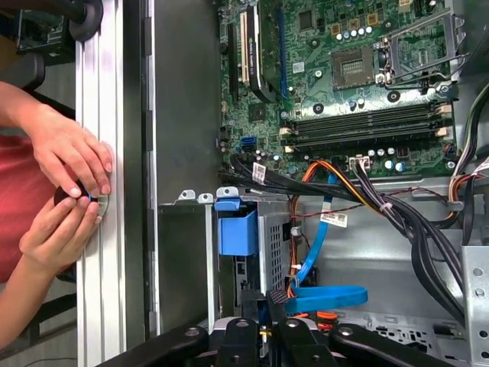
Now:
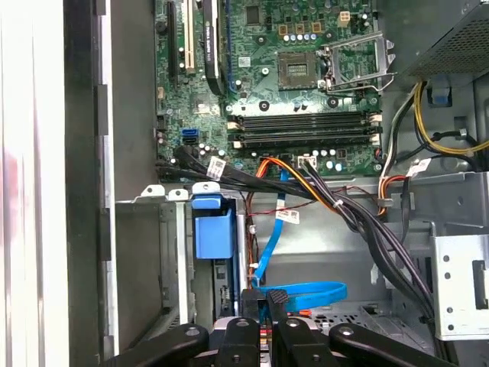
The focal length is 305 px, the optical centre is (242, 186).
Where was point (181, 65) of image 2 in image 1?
[239, 79]
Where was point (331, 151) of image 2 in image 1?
[390, 150]
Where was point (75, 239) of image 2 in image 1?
[129, 233]
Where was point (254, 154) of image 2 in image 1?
[306, 157]
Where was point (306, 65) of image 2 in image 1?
[362, 61]
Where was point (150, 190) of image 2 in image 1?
[184, 194]
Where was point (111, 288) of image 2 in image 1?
[155, 274]
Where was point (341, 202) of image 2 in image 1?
[389, 205]
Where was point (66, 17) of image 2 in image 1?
[124, 62]
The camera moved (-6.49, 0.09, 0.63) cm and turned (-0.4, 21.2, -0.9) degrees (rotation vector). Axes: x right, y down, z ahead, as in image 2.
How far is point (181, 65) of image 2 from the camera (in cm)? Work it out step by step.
Match in image 1: (239, 79)
Lens distortion: small
Corrected for the turn = (239, 79) rotated by (0.4, -21.2, 0.9) degrees = (122, 67)
Shift in x = 122 - 181 = -59 px
Pixels from centre = 122 - 242 = -120 px
Depth = (focal length * move right - pixels from centre * move ahead) / shift = (305 * (-6.49) - (-120) * 0.63) / (-59) = (-1979.45 - (-75.6)) / (-59) = -1903.85 / (-59) = 32.3 cm
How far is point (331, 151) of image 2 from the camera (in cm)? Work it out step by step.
Match in image 1: (390, 150)
Lens distortion: small
Corrected for the turn = (390, 150) rotated by (0.4, -21.2, 0.9) degrees = (268, 153)
Shift in x = 268 - 331 = -63 px
Pixels from centre = 268 - 242 = 26 px
Depth = (focal length * move right - pixels from centre * move ahead) / shift = (305 * (-6.49) - 26 * 0.63) / (-63) = (-1979.45 - 16.38) / (-63) = -1995.83 / (-63) = 31.7 cm
